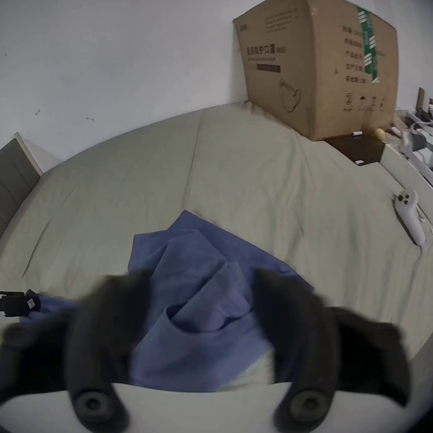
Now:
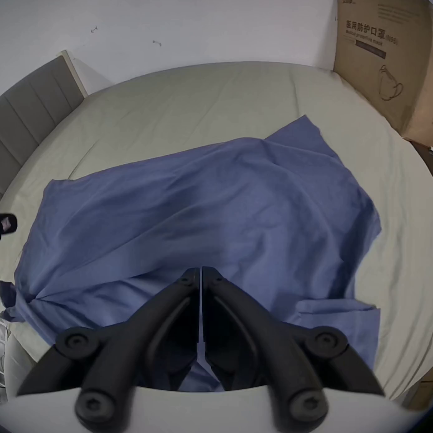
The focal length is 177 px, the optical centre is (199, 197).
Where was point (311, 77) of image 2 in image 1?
[220, 117]
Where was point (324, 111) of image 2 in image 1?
[219, 153]
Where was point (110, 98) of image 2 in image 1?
[59, 178]
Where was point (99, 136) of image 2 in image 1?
[50, 217]
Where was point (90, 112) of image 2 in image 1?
[44, 193]
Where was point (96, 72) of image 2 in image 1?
[46, 151]
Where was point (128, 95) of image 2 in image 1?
[72, 174]
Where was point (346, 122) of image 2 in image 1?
[240, 156]
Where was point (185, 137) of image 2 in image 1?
[104, 212]
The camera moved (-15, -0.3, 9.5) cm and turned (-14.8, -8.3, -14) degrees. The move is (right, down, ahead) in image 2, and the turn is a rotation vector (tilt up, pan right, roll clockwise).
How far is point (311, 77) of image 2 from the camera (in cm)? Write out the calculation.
Same point in image 1: (220, 117)
Lens distortion: too large to triangulate
Depth: about 50.8 cm
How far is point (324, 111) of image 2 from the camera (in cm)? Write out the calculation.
Same point in image 1: (219, 153)
Lens distortion: too large to triangulate
Depth: about 34.8 cm
